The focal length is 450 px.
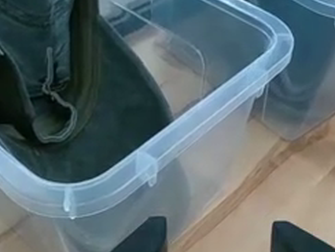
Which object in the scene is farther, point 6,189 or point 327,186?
point 327,186

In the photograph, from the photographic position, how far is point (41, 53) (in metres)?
0.343

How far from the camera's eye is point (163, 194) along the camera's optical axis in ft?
0.886

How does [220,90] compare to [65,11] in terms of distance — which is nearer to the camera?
[220,90]

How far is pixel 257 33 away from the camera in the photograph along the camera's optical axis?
27.6 centimetres

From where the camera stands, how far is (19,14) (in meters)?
0.364

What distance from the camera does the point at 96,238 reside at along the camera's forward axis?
9.67 inches

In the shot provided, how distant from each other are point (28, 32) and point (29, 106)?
10.4 centimetres

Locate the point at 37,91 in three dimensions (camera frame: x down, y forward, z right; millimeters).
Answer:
(-24, 328, -93)

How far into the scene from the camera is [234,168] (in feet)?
1.268

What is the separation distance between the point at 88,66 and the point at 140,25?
2.00 inches

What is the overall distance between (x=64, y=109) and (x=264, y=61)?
0.488ft

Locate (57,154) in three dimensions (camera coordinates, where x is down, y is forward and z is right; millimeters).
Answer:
(20, 296, -73)

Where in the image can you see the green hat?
[17,61]

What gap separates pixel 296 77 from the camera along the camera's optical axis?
14.40 inches

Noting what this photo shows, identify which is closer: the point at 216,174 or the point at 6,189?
the point at 6,189

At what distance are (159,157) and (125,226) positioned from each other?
7.8cm

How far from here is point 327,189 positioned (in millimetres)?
373
